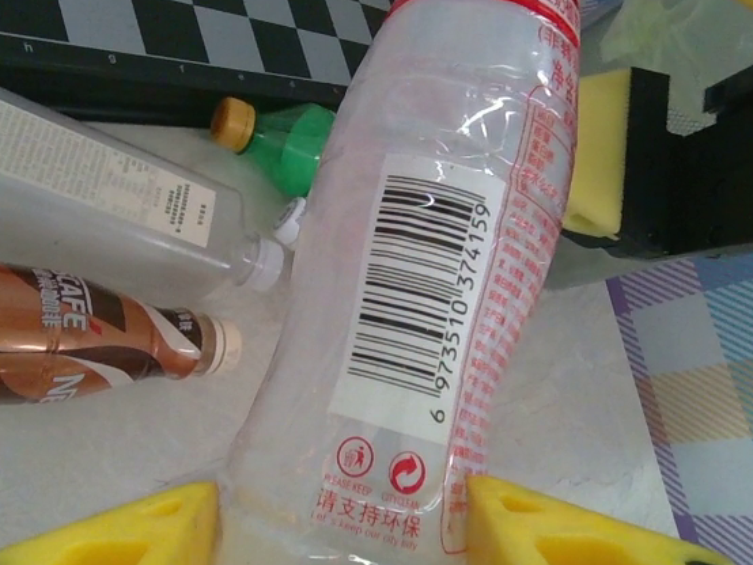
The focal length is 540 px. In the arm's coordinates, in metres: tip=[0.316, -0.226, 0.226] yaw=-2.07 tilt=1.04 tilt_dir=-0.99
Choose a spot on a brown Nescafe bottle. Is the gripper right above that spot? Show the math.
Brown Nescafe bottle: at (42, 333)
Going straight down, the gripper lands at: (338, 509)
Error right in the picture ≈ -0.031 m
Error up in the picture ≈ 0.069 m
Picture right, in the arm's axes = (cos(yaw), sin(yaw)) = (cos(-2.07), sin(-2.07)) = (-0.479, -0.878)
Picture up, in the arm's axes = (-sin(yaw), cos(yaw)) = (0.878, -0.479)
Move = error right × picture right + error up × picture up = -0.031 × (-0.479, -0.878) + 0.069 × (0.878, -0.479) = (0.075, -0.006) m
New position = tip + move = (0.316, -0.226) + (0.075, -0.006) = (0.391, -0.232) m
Distance to move = √(0.075² + (-0.006)²) = 0.075 m
Lined up (within 0.02 m)? 0.075 ≥ 0.02, so no
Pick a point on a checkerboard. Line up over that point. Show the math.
Checkerboard: at (152, 34)
Going straight down, the gripper lands at: (338, 509)
Error right in the picture ≈ -0.008 m
Error up in the picture ≈ 0.254 m
Picture right, in the arm's axes = (cos(yaw), sin(yaw)) = (cos(-2.07), sin(-2.07)) = (-0.479, -0.878)
Picture up, in the arm's axes = (-sin(yaw), cos(yaw)) = (0.878, -0.479)
Move = error right × picture right + error up × picture up = -0.008 × (-0.479, -0.878) + 0.254 × (0.878, -0.479) = (0.227, -0.115) m
New position = tip + move = (0.316, -0.226) + (0.227, -0.115) = (0.543, -0.341) m
Distance to move = √(0.227² + (-0.115)²) = 0.254 m
Lined up to begin with (within 0.02 m)? 0.254 ≥ 0.02, so no
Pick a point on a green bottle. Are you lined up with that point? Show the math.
Green bottle: at (301, 136)
Going straight down, the gripper lands at: (338, 509)
Error right in the picture ≈ 0.086 m (measured parallel to the ground, though from here the point appears left of the landing spot)
Error up in the picture ≈ 0.223 m
Picture right, in the arm's axes = (cos(yaw), sin(yaw)) = (cos(-2.07), sin(-2.07)) = (-0.479, -0.878)
Picture up, in the arm's axes = (-sin(yaw), cos(yaw)) = (0.878, -0.479)
Move = error right × picture right + error up × picture up = 0.086 × (-0.479, -0.878) + 0.223 × (0.878, -0.479) = (0.155, -0.182) m
New position = tip + move = (0.316, -0.226) + (0.155, -0.182) = (0.471, -0.408) m
Distance to move = √(0.155² + (-0.182)²) = 0.239 m
Lined up (within 0.02 m)? 0.239 ≥ 0.02, so no
